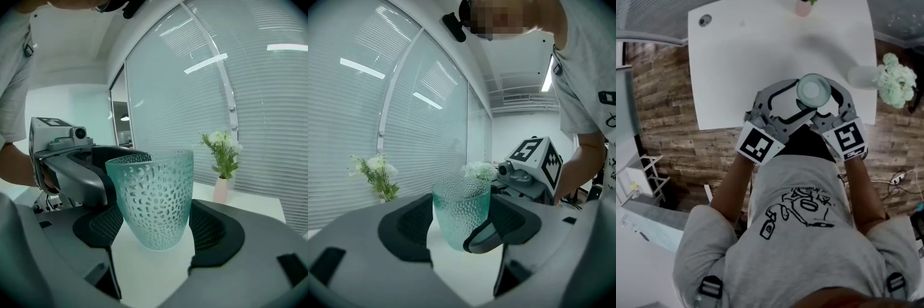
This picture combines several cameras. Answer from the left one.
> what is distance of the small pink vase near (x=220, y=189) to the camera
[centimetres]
28.6 centimetres
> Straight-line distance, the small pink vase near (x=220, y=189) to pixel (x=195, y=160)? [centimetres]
33.4 centimetres
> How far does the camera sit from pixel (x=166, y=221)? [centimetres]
6.5 centimetres
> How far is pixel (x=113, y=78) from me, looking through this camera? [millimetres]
1367 millimetres
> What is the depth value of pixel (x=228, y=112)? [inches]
15.0 inches
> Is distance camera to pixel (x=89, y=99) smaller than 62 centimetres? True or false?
false
